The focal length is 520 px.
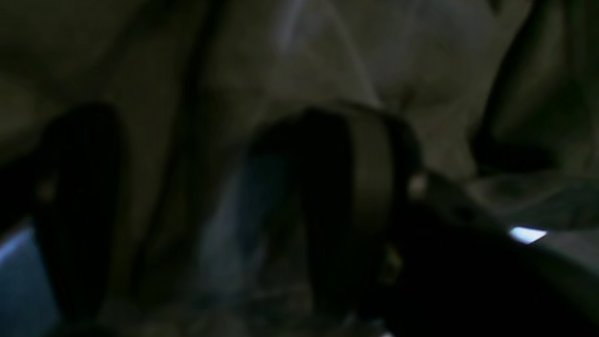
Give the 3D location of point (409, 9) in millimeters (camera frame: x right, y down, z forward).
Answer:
(27, -40, 136)

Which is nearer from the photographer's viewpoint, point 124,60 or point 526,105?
point 124,60

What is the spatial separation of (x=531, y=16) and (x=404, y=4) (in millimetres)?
81

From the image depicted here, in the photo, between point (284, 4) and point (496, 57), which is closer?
point (284, 4)

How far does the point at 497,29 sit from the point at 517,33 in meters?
0.022

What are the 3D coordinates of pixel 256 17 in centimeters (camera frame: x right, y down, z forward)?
(-0.8, -2.8, 9.8)

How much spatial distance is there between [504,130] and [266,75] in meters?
0.137

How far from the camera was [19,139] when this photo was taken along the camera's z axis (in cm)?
8.8

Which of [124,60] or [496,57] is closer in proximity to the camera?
[124,60]

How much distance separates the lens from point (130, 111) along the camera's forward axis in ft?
0.332

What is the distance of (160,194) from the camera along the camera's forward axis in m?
0.101

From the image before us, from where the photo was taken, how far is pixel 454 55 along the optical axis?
0.521 feet

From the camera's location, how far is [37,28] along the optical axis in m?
0.084

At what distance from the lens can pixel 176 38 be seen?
0.100 m

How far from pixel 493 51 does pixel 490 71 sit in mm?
11

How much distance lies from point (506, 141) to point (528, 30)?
0.133 ft

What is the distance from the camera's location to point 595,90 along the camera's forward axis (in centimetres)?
19.8

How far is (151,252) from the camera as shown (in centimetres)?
10.0

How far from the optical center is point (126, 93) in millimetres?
101

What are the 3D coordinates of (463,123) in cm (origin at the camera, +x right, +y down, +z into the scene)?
(5.1, -1.5, 17.7)
